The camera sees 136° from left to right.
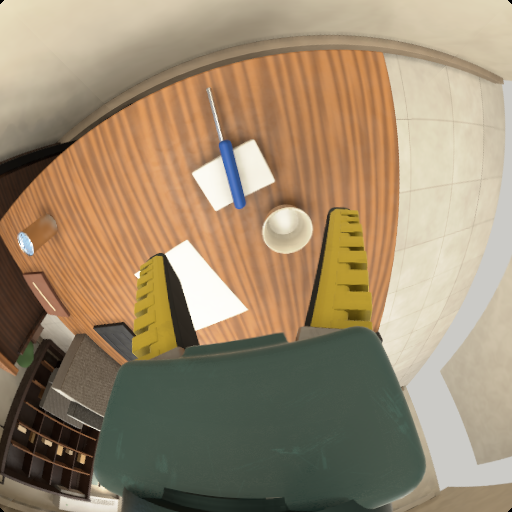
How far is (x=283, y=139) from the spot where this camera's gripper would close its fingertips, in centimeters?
31.6

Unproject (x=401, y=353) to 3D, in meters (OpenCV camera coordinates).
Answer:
(2.241, 1.501, 2.570)

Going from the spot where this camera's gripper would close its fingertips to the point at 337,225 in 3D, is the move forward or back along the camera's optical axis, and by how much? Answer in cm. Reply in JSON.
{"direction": "back", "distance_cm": 3.4}

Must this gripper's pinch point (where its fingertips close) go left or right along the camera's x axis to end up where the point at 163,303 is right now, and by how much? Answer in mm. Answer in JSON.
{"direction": "left", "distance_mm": 37}

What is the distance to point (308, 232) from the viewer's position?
0.425m

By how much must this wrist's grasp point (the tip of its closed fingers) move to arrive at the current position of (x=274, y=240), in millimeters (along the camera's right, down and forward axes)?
(45, -28, 314)

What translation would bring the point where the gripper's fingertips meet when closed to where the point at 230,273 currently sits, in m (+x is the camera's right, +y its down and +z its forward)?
(-0.058, 0.048, 0.393)

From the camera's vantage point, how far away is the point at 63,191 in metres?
0.373

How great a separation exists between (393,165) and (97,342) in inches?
47.74

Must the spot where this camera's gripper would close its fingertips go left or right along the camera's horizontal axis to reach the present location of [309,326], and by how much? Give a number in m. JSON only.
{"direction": "right", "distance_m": 0.022}

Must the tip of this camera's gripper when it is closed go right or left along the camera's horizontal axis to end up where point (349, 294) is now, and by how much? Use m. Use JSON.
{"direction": "right", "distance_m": 0.037}

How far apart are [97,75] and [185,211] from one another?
708 millimetres

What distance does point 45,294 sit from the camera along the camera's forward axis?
53.8 centimetres

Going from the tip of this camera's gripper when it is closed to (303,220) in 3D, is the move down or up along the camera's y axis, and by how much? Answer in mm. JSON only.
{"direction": "up", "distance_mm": 69}

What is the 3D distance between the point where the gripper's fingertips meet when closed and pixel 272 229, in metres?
0.330

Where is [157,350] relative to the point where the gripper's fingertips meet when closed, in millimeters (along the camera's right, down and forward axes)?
(-30, 39, -72)

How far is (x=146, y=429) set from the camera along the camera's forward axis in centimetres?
3.5

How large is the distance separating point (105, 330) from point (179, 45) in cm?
111.8

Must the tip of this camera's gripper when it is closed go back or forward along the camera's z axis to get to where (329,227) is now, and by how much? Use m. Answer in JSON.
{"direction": "back", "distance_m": 0.030}

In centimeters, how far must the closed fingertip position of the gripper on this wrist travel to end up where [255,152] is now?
27.5
